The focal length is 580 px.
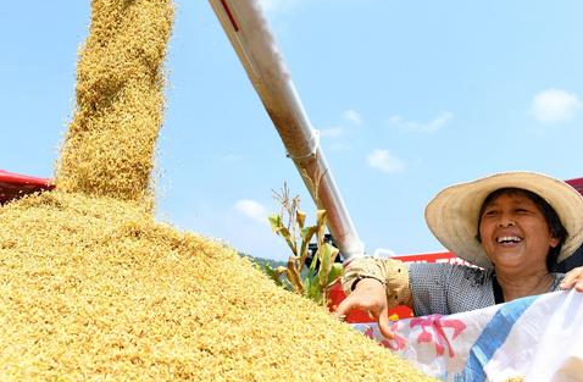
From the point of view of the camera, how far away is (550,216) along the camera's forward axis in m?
2.20

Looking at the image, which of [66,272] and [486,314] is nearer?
[66,272]

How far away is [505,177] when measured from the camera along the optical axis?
2.11 meters

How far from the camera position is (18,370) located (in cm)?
105

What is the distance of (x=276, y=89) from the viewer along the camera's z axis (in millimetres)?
4666

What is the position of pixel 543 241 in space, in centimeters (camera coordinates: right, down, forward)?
(89, 18, 214)

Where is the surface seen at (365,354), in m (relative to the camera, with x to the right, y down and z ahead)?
(0.16, 0.36, 1.33)

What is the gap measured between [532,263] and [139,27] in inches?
76.5

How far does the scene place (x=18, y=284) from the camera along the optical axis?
133 centimetres

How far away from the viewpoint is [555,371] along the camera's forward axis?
140 centimetres

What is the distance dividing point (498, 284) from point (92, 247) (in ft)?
4.73

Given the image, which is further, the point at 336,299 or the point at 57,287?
the point at 336,299

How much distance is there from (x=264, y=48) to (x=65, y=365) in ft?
11.7

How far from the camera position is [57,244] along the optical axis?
1.55m

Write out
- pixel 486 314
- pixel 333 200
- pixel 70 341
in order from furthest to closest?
pixel 333 200, pixel 486 314, pixel 70 341

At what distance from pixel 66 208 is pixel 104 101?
76cm

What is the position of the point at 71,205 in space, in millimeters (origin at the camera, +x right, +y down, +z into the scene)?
(-778, 52, 2004)

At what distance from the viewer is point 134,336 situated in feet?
3.83

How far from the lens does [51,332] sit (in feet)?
3.82

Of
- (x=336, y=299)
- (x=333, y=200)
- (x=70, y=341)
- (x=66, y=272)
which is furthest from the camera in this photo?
(x=333, y=200)

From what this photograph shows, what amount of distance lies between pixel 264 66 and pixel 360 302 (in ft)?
9.72

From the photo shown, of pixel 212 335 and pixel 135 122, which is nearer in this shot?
pixel 212 335

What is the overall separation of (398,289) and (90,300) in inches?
49.1
